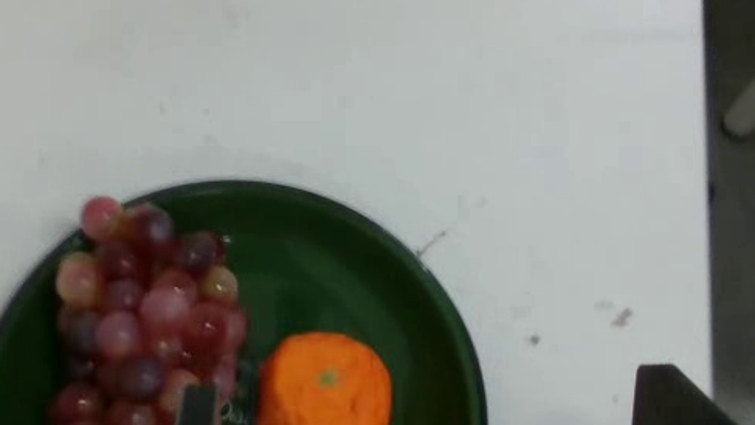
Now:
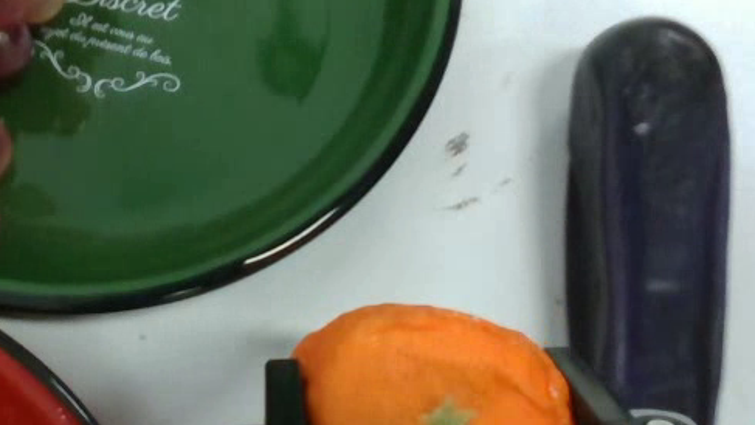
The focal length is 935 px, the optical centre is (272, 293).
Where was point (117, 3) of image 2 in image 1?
[241, 419]
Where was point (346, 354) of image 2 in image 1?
out of view
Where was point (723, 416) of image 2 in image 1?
out of view
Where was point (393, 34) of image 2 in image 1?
out of view
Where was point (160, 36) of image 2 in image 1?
out of view
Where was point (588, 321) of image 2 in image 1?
out of view
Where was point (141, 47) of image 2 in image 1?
out of view
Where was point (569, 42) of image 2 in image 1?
out of view
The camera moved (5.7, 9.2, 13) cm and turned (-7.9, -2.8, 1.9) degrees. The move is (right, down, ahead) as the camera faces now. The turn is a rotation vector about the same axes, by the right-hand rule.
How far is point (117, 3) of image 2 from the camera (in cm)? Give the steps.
Same point in image 1: (241, 419)
Lens distortion: small
With the camera's turn undone = (241, 419) rotated by (7.9, 2.8, -1.9) degrees = (289, 289)
Parallax in y = 289 − 3 = 286 px
Pixels from centre = 289 − 293 = -4 px
Depth = (focal length × move down − pixels from centre × move ahead) / parallax = (935 × 9.2 − (-4) × 13) / 286 = (8602 − (-52)) / 286 = 8654 / 286 = 30.3 cm
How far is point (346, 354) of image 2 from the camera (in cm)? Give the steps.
Same point in image 1: out of view, so can't triangulate
Depth ≈ 17.3 cm
